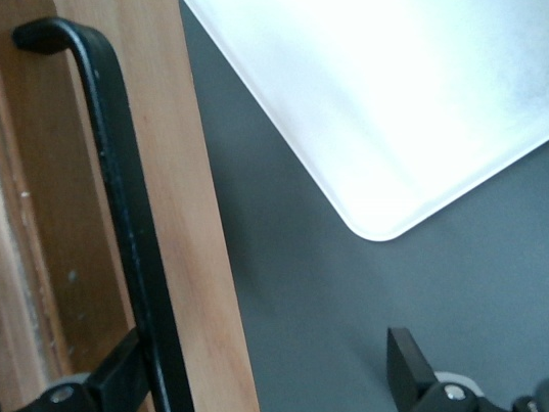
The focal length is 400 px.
How far does the camera sit from the handle bar at pixel (125, 210)? Answer in a sentence.
Answer: The estimated depth of the handle bar at pixel (125, 210) from the camera is 0.125 m.
What's the depth of the spot at (185, 136) in this frame? Answer in a sentence.
Answer: Looking through the camera, the spot at (185, 136) is about 0.208 m away.
